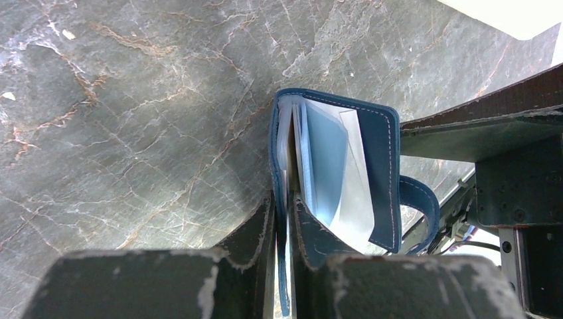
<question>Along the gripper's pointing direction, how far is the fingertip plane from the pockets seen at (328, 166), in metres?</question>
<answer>0.013 metres</answer>
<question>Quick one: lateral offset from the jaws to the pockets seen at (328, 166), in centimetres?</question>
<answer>Right: 2.5 centimetres</answer>
